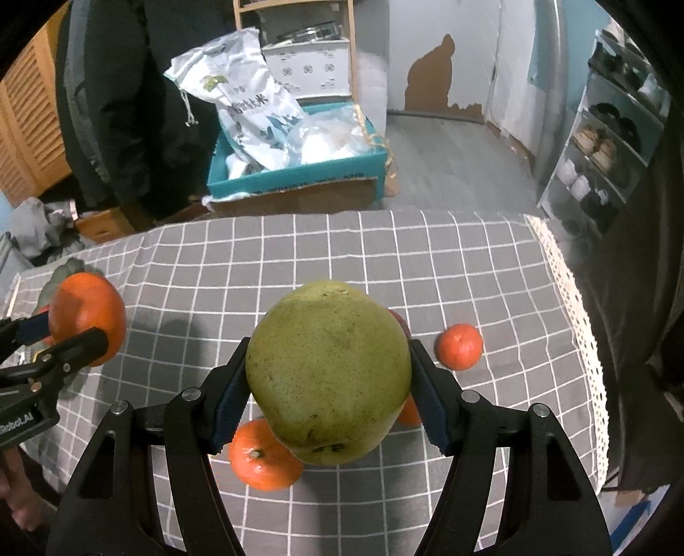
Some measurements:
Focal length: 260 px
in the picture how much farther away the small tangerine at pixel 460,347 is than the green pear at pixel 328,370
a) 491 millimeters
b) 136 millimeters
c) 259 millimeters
b)
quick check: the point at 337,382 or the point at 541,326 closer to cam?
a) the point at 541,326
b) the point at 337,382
b)
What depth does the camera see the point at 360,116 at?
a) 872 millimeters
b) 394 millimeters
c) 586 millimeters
b)
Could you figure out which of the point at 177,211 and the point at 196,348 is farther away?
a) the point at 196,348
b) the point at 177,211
b)
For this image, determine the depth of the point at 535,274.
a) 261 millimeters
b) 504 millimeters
a)
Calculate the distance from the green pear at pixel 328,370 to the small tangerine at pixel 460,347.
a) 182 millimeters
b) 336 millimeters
a)
